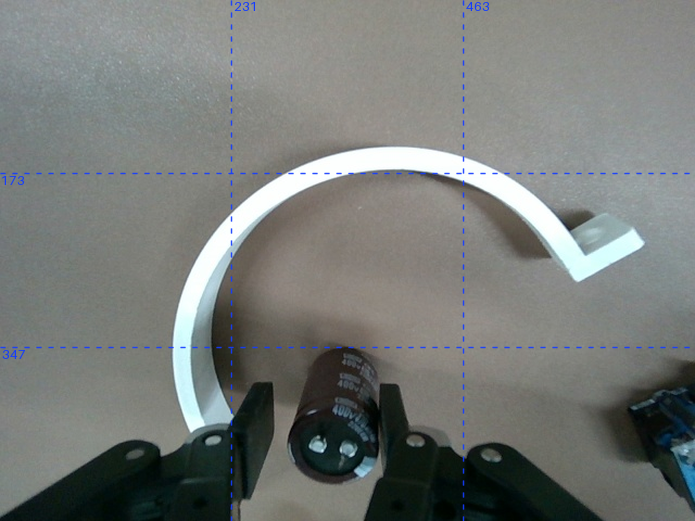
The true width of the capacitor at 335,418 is 3 centimeters.
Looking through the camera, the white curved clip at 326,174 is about 14 centimeters away.
